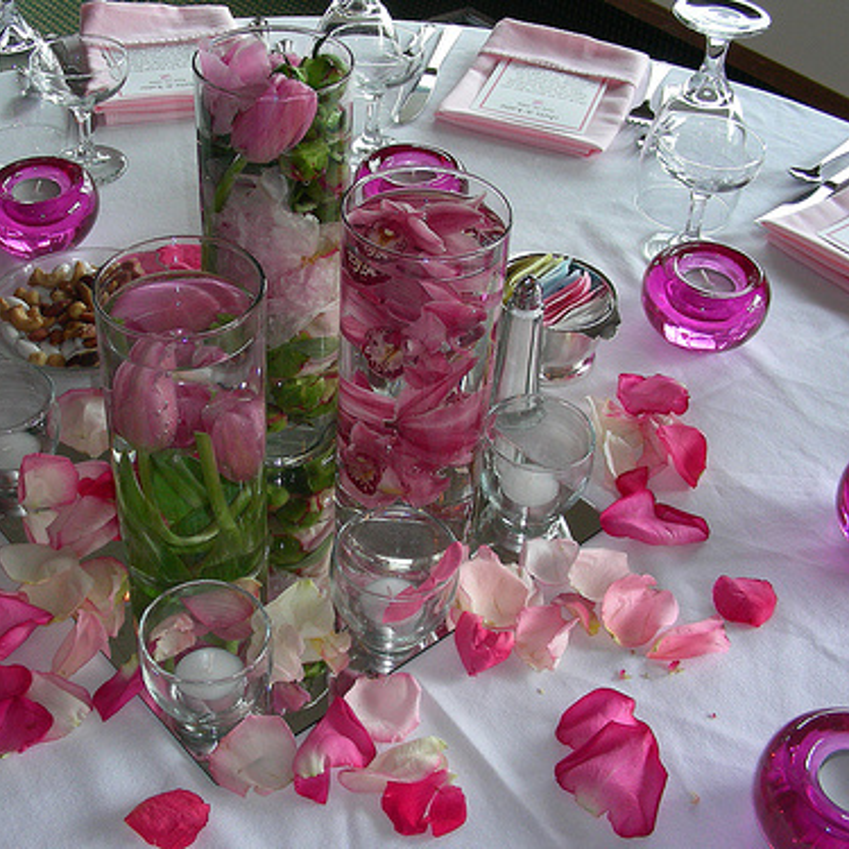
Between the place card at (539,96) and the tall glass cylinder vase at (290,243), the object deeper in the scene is the place card.
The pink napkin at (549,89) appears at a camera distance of 1.530 m.
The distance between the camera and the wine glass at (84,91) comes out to 1.431 m.
